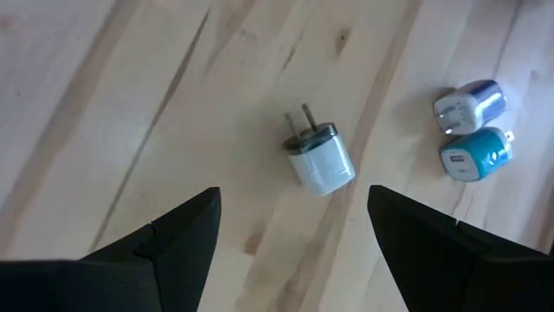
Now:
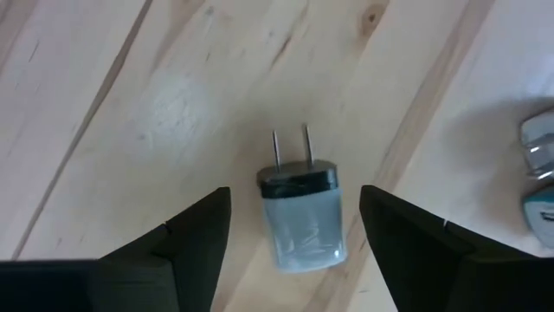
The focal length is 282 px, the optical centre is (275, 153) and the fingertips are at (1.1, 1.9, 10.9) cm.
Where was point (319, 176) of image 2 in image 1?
[325, 130]
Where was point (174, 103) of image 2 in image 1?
[220, 97]
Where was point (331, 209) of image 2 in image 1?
[337, 147]
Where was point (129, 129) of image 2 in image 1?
[191, 116]
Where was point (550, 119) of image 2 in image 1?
[449, 98]
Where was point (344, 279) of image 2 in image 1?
[338, 211]
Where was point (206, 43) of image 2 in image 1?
[241, 55]
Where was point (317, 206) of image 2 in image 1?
[328, 149]
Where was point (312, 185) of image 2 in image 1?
[325, 136]
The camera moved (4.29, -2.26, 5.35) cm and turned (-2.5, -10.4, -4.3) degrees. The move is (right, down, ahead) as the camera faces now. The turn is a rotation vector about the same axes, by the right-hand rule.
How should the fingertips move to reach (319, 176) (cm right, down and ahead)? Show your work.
Match in image 1: (325, 130)
Lens distortion: small
With the camera's turn undone = (325, 130) rotated by (2.5, 10.4, 4.3) degrees = (383, 122)
Shift in x = 383 - 319 = 64 px
Pixels from centre = 383 - 275 = 108 px
Depth = (focal length * move right - pixels from centre * move ahead) / shift = (282 * 4.29 - 108 * 5.35) / 64 = (1209.78 - 577.8) / 64 = 631.98 / 64 = 9.9 cm
Right of the camera = (x - centre x) * depth / focal length = (319 - 275) * 9.9 / 282 = 1.5 cm
Down from the camera = (y - centre y) * depth / focal length = (176 - 153) * 9.9 / 282 = 0.8 cm
From the fingertips = (right, down, depth) - fingertips = (1.5, 0.8, 9.9) - (1.1, 1.9, 10.9) = (0.4, -1.1, -1.0) cm
Would the fingertips close on that exact spot? maybe
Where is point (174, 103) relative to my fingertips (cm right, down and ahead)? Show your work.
Match in image 1: (220, 97)
Lens distortion: small
With the camera's turn undone = (220, 97) rotated by (2.5, 10.4, 4.3) degrees = (276, 83)
Shift in x = 276 - 174 = 102 px
Pixels from centre = 276 - 275 = 1 px
Depth = (focal length * move right - pixels from centre * move ahead) / shift = (282 * 4.29 - 1 * 5.35) / 102 = (1209.78 - 5.35) / 102 = 1204.43 / 102 = 11.8 cm
Right of the camera = (x - centre x) * depth / focal length = (174 - 275) * 11.8 / 282 = -4.2 cm
Down from the camera = (y - centre y) * depth / focal length = (103 - 153) * 11.8 / 282 = -2.1 cm
From the fingertips = (right, down, depth) - fingertips = (-4.2, -2.1, 11.8) - (1.1, 1.9, 10.9) = (-5.3, -4.0, 0.9) cm
Would the fingertips close on that exact spot? no
